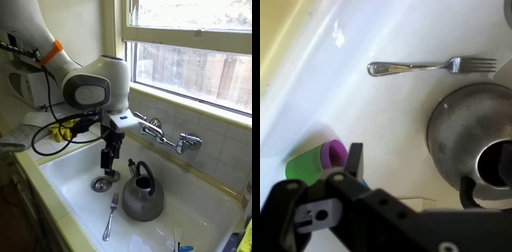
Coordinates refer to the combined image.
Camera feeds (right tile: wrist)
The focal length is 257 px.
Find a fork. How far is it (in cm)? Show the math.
Location: (409, 67)
Edge pixels: (367, 68), (496, 64)
Span in pixels = √((496 − 367)² + (68 − 64)²) = 129 px
True span ≈ 22.0 cm
Depth = focal length × true span ÷ span in pixels = 257 × 22.0 ÷ 129 = 43.8 cm
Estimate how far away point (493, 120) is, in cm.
36.5
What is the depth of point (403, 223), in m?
0.080
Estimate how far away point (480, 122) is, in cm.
36.8
